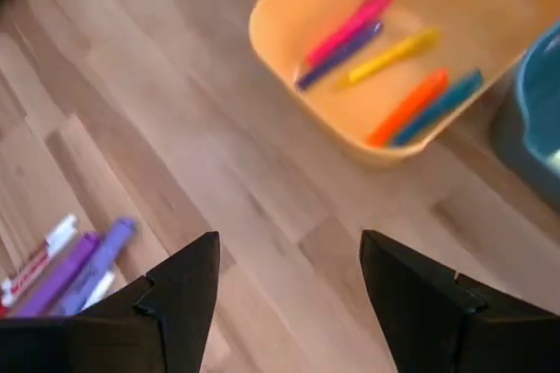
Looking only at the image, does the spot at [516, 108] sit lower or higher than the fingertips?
Higher

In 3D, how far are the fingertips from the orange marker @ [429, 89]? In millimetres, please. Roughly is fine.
206 millimeters

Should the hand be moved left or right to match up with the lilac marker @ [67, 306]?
Left

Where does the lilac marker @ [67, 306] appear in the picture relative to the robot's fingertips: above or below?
Below

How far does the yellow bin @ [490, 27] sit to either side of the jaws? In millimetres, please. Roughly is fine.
166 millimeters to the right

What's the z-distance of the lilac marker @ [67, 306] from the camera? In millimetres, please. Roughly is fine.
280 millimeters

